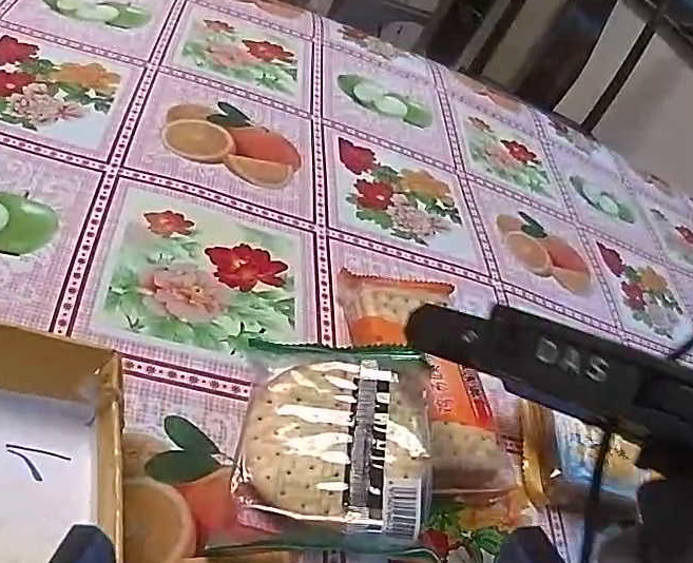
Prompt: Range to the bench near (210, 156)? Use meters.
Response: ~0.36 m.

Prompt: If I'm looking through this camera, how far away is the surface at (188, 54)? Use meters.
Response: ~0.43 m.

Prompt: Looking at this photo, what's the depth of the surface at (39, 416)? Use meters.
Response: ~0.21 m.

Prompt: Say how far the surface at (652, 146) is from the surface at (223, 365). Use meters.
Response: ~1.62 m.

